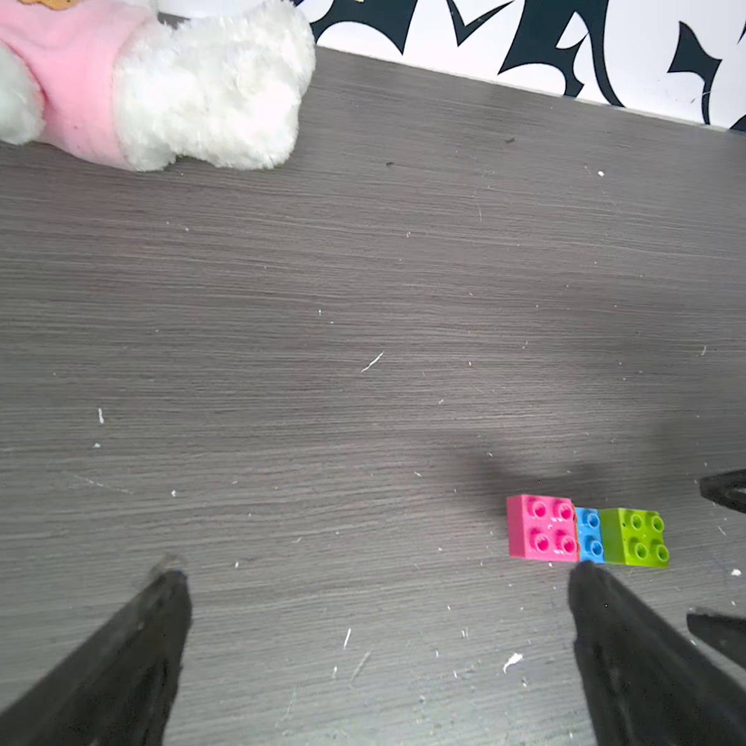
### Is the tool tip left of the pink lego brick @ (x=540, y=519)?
yep

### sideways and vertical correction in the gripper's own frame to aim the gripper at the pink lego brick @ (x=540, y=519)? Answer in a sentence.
Aligning the claw with the pink lego brick @ (x=540, y=519) in the gripper's own frame takes 9.9 centimetres right and 10.6 centimetres down.

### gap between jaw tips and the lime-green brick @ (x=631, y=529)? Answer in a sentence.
That's about 24.0 centimetres.

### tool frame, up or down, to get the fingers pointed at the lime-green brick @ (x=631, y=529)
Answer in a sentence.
To aim directly at the lime-green brick @ (x=631, y=529), the end effector must shift, in its own frame, down.

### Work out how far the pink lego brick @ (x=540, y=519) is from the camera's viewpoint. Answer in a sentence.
The camera is 25.1 centimetres from the pink lego brick @ (x=540, y=519).

